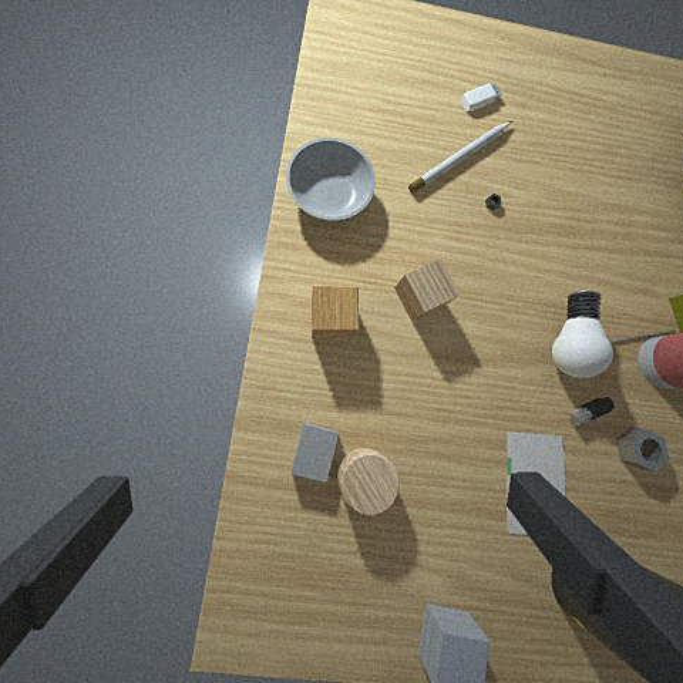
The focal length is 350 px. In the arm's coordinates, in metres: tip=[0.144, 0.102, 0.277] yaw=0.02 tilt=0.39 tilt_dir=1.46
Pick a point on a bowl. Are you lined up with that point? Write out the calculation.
Bowl: pixel (330, 178)
Where the gripper would land: (310, 426)
Gap right in the picture ≈ 0.016 m
Gap up in the picture ≈ 0.232 m
Picture right, in the arm's axes = (cos(yaw), sin(yaw)) = (cos(0.02), sin(0.02)) = (1.000, 0.020)
Picture up, in the arm's axes = (-sin(yaw), cos(yaw)) = (-0.020, 1.000)
Move = gap right × picture right + gap up × picture up = 0.016 × (1.000, 0.020) + 0.232 × (-0.020, 1.000) = (0.011, 0.232) m
Target = tip + move = (0.144, 0.102) + (0.011, 0.232) = (0.155, 0.334) m
Length of the move = √(0.011² + 0.232²) = 0.232 m
Lined up (within 0.02 m)? 0.232 ≥ 0.02, so no
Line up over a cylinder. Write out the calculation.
Cylinder: pixel (367, 481)
Where the gripper would land: (310, 426)
Gap right in the picture ≈ 0.044 m
Gap up in the picture ≈ -0.041 m
Picture right, in the arm's axes = (cos(yaw), sin(yaw)) = (cos(0.02), sin(0.02)) = (1.000, 0.020)
Picture up, in the arm's axes = (-sin(yaw), cos(yaw)) = (-0.020, 1.000)
Move = gap right × picture right + gap up × picture up = 0.044 × (1.000, 0.020) + (-0.041) × (-0.020, 1.000) = (0.045, -0.040) m
Target = tip + move = (0.144, 0.102) + (0.045, -0.040) = (0.189, 0.062) m
Length of the move = √(0.045² + (-0.040)²) = 0.060 m
Lined up before the move (within 0.02 m)? 0.060 ≥ 0.02, so no
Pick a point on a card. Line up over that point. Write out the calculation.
Card: pixel (534, 458)
Where the gripper would land: (310, 426)
Gap right in the picture ≈ 0.201 m
Gap up in the picture ≈ -0.031 m
Picture right, in the arm's axes = (cos(yaw), sin(yaw)) = (cos(0.02), sin(0.02)) = (1.000, 0.020)
Picture up, in the arm's axes = (-sin(yaw), cos(yaw)) = (-0.020, 1.000)
Move = gap right × picture right + gap up × picture up = 0.201 × (1.000, 0.020) + (-0.031) × (-0.020, 1.000) = (0.202, -0.027) m
Target = tip + move = (0.144, 0.102) + (0.202, -0.027) = (0.346, 0.075) m
Length of the move = √(0.202² + (-0.027)²) = 0.204 m
Lined up before the move (within 0.02 m)? 0.204 ≥ 0.02, so no
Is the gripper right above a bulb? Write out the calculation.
Bulb: pixel (582, 337)
Where the gripper would land: (310, 426)
Gap right in the picture ≈ 0.229 m
Gap up in the picture ≈ 0.073 m
Picture right, in the arm's axes = (cos(yaw), sin(yaw)) = (cos(0.02), sin(0.02)) = (1.000, 0.020)
Picture up, in the arm's axes = (-sin(yaw), cos(yaw)) = (-0.020, 1.000)
Move = gap right × picture right + gap up × picture up = 0.229 × (1.000, 0.020) + 0.073 × (-0.020, 1.000) = (0.228, 0.078) m
Target = tip + move = (0.144, 0.102) + (0.228, 0.078) = (0.372, 0.180) m
Length of the move = √(0.228² + 0.078²) = 0.241 m
Lined up (within 0.02 m)? 0.241 ≥ 0.02, so no
